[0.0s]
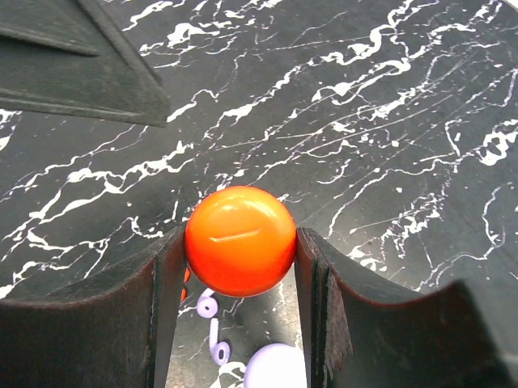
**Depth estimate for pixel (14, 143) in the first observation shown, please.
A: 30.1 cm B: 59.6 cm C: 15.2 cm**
A

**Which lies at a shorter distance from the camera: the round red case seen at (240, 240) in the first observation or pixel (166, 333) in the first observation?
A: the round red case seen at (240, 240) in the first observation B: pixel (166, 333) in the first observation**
B

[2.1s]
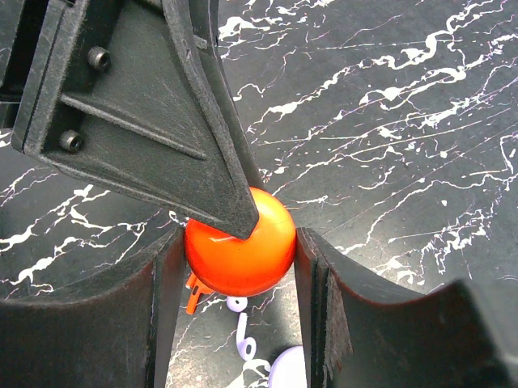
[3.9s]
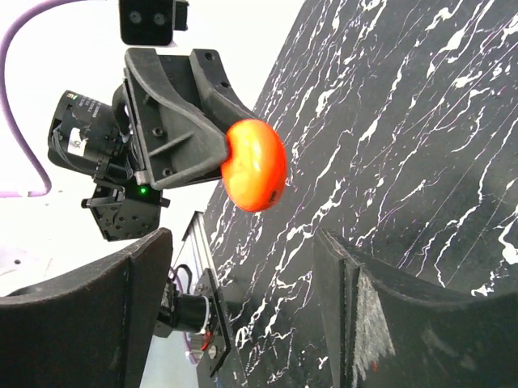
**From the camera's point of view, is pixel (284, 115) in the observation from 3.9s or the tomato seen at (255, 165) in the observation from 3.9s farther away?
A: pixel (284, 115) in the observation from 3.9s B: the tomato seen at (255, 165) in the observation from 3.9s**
A

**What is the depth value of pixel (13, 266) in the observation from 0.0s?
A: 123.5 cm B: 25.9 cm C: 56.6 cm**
B

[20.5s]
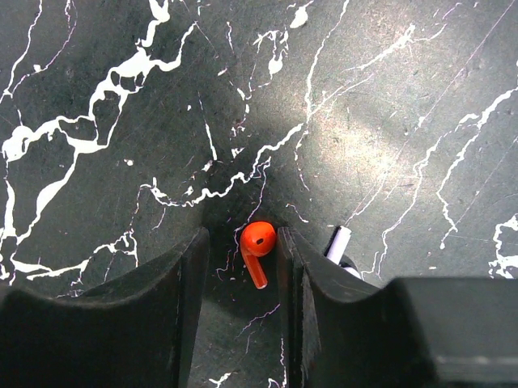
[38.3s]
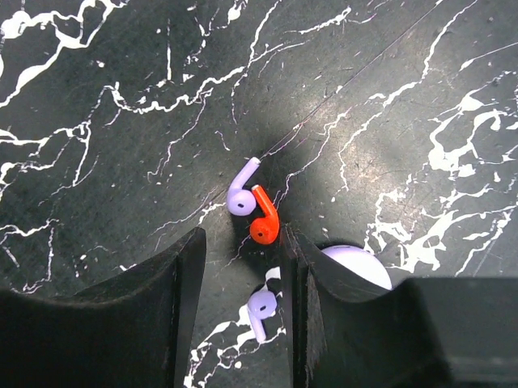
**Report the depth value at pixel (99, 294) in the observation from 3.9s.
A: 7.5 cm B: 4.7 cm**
A

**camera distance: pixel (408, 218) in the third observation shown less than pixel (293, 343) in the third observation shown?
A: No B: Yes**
B

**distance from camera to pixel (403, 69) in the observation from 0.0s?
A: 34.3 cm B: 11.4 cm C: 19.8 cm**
A

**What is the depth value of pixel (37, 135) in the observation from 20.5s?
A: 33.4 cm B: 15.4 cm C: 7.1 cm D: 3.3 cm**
B

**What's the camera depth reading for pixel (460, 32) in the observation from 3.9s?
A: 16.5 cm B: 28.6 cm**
B

